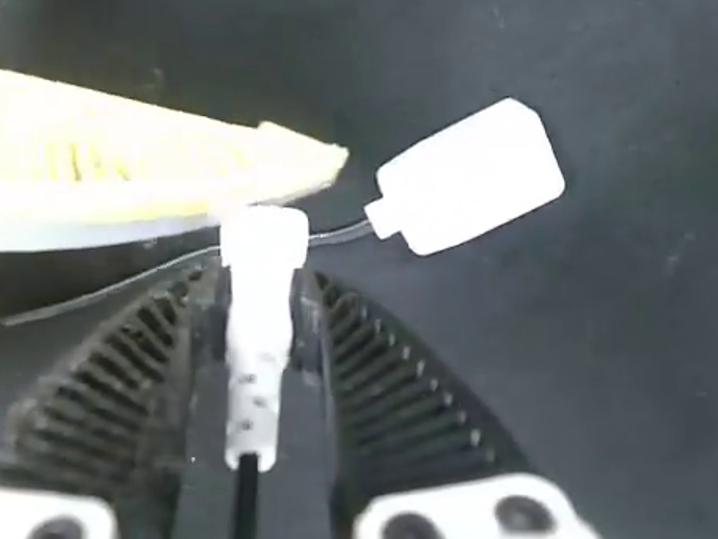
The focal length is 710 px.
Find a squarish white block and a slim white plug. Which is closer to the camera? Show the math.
Squarish white block: at (468, 178), depth ≈ 21.2 cm
Slim white plug: at (263, 359), depth ≈ 12.7 cm
Comparison: 12.7 < 21.2
Closer: slim white plug
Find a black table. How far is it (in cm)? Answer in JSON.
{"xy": [622, 5], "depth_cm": 21.5}
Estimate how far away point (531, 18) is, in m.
0.215
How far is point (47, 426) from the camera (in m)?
0.088
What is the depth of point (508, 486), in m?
0.078
